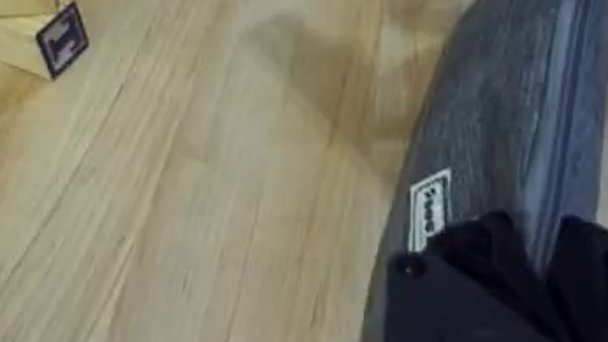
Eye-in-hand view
Operator: How far does pixel (368, 197) lie from the point of view of this shot? Answer in cm. Use a full sentence.
Robot: The camera is separated from pixel (368, 197) by 29.2 cm.
Operator: Say the depth of pixel (185, 332). Answer in cm. Use a full sentence.
Robot: The distance between the camera and pixel (185, 332) comes out to 25.2 cm.
Operator: i need the depth for pixel (102, 49)
Answer in cm. Use a full sentence.
Robot: Pixel (102, 49) sits 34.1 cm from the camera.
Operator: If I drew a straight line from pixel (459, 200) to the small white label at pixel (429, 214), how long would it be? Answer in cm. Use a full sentence.
Robot: Going straight from pixel (459, 200) to the small white label at pixel (429, 214) covers 1.5 cm.
Operator: If I drew a straight line from pixel (102, 49) to pixel (464, 88), how long would it be? Answer in cm. Use a full sentence.
Robot: The straight-line distance between pixel (102, 49) and pixel (464, 88) is 19.7 cm.
